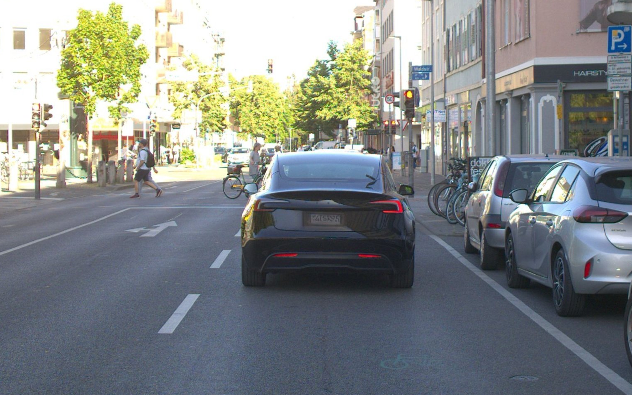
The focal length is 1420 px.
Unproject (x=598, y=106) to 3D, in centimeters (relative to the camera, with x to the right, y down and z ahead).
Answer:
(837, -270, 4199)

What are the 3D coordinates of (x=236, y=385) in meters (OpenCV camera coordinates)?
(-0.51, 1.20, 9.17)

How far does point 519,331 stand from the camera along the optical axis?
39.2ft

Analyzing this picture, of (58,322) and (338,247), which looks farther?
(338,247)

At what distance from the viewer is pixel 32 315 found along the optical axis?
1266 cm

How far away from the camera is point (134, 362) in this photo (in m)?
10.1

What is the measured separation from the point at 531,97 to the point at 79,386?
3943cm

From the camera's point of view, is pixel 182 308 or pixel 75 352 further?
pixel 182 308

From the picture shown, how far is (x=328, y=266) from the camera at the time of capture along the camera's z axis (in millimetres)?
14138

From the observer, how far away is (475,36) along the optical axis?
6120 centimetres

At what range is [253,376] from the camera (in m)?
9.60

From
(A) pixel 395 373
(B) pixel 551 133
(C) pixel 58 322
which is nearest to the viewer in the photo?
(A) pixel 395 373

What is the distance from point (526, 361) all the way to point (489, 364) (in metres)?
0.40

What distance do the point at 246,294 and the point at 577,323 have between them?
12.0 feet

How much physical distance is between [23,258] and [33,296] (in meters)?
4.96

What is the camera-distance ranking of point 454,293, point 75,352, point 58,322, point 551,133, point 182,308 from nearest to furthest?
point 75,352, point 58,322, point 182,308, point 454,293, point 551,133

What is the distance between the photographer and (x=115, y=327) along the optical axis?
39.1 feet

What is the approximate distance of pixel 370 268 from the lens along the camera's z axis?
1424 cm

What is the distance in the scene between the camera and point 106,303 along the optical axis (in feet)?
45.4

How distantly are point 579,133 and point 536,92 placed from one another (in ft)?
9.86

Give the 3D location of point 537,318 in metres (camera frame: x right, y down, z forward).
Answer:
(2.01, 1.09, 12.88)

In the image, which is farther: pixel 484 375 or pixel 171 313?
pixel 171 313

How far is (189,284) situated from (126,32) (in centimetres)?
4542
